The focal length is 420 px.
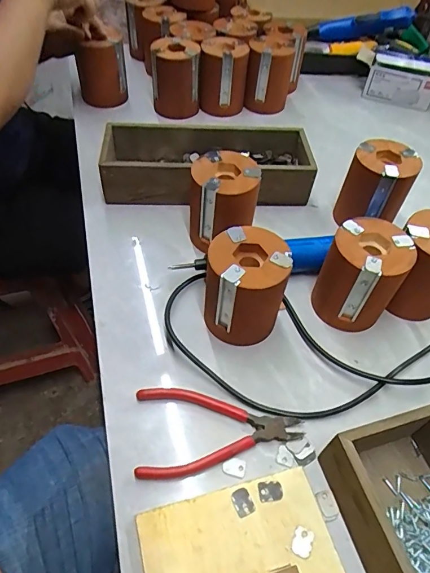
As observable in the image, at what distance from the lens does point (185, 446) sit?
14.49 inches

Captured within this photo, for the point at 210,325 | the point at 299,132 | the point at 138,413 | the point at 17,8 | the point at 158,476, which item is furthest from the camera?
the point at 299,132

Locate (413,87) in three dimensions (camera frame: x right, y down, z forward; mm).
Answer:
(352, -352, 736)

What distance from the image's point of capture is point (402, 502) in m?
0.347

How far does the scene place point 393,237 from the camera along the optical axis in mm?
413

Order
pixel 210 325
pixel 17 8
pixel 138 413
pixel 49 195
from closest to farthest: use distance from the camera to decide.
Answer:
pixel 138 413, pixel 210 325, pixel 17 8, pixel 49 195

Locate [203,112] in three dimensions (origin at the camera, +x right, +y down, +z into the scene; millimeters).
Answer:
(-19, -293, 700)

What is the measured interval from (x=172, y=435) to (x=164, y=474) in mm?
34

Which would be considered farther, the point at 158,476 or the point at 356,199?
the point at 356,199

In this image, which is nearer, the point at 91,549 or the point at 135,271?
the point at 91,549

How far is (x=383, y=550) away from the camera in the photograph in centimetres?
29.0

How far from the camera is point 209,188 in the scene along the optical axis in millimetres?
445

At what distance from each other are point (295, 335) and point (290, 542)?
0.644ft

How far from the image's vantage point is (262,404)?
39.5 centimetres

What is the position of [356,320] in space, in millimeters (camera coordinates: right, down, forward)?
(150, 36, 442)

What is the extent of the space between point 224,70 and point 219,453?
54.8cm

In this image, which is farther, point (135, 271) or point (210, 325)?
point (135, 271)

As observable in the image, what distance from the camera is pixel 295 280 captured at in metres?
0.489

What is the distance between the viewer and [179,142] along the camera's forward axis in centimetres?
59.3

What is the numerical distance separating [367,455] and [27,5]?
2.004ft

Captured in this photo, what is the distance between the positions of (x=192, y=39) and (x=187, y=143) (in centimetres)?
18.7

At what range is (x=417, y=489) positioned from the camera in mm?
355

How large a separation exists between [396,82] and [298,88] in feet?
0.565
